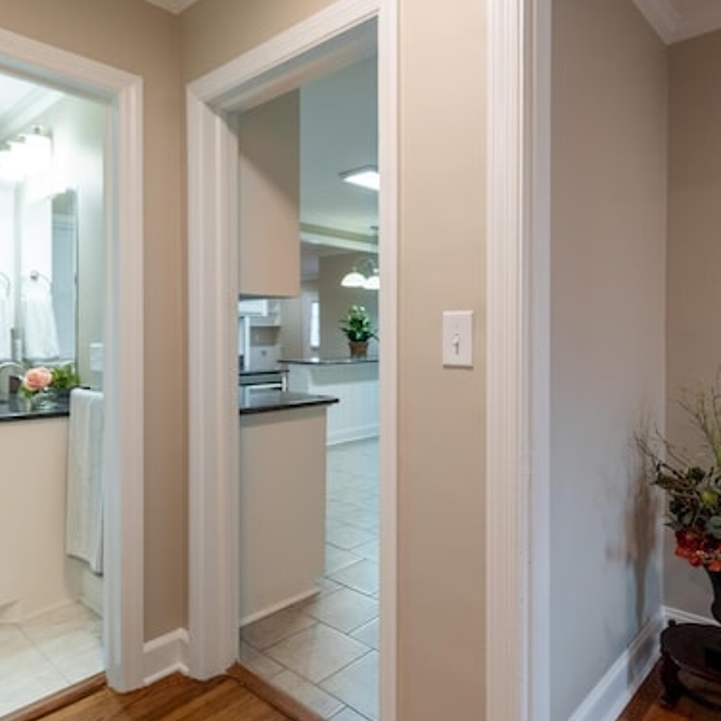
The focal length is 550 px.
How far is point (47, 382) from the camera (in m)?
2.73
